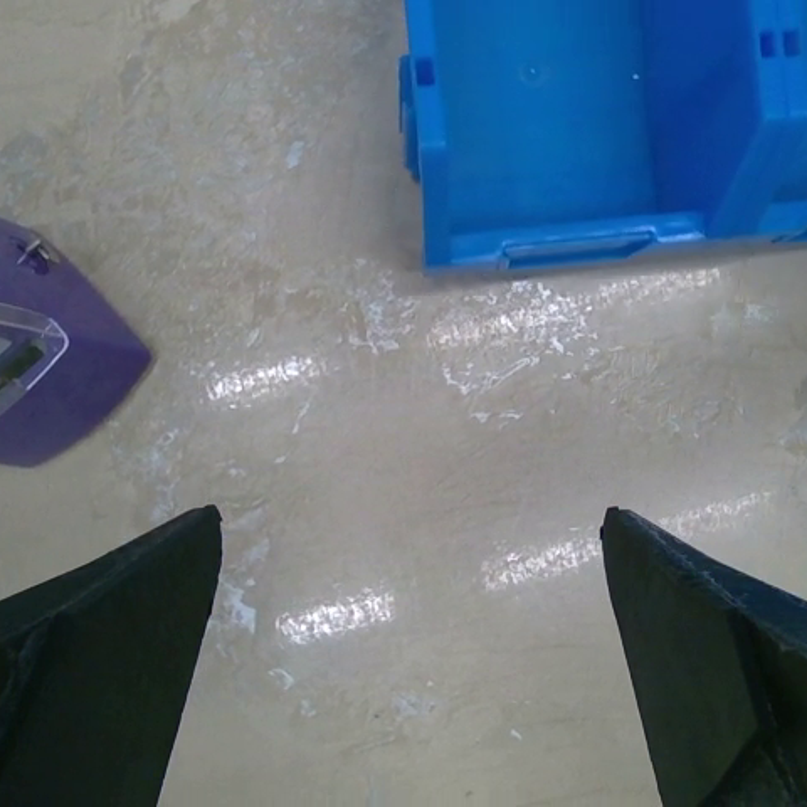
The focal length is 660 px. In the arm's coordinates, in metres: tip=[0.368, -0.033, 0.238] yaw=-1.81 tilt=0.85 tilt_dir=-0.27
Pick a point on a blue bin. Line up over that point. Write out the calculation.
Blue bin: at (587, 130)
Going straight down, the gripper lands at: (411, 454)
Offset right in the image ≈ 0.099 m
Offset up in the image ≈ 0.185 m
Image right, in the arm's axes = (cos(yaw), sin(yaw)) = (cos(-1.81), sin(-1.81)) = (-0.237, -0.972)
Image up, in the arm's axes = (-sin(yaw), cos(yaw)) = (0.972, -0.237)
Move = offset right × image right + offset up × image up = 0.099 × (-0.237, -0.972) + 0.185 × (0.972, -0.237) = (0.156, -0.140) m
New position = tip + move = (0.368, -0.033) + (0.156, -0.140) = (0.524, -0.173) m
Distance to move = √(0.156² + (-0.140)²) = 0.210 m
Lined up before the move (within 0.02 m)? 0.210 ≥ 0.02, so no
